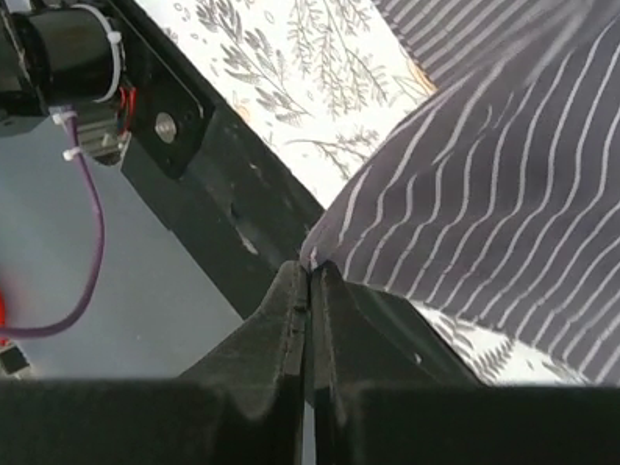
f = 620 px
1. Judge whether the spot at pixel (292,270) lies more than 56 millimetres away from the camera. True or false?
true
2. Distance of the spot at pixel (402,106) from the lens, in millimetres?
The spot at pixel (402,106) sits 286 millimetres from the camera.
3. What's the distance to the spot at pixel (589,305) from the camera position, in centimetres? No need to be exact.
From where the picture was taken, the spot at pixel (589,305) is about 25 centimetres away.
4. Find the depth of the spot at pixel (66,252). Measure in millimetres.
Measured from the camera, the spot at pixel (66,252) is 570 millimetres away.
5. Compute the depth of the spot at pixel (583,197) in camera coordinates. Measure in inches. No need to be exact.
The distance from the camera to the spot at pixel (583,197) is 9 inches.
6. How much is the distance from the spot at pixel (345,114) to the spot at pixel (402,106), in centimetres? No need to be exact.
Measured point to point, the spot at pixel (345,114) and the spot at pixel (402,106) are 3 centimetres apart.
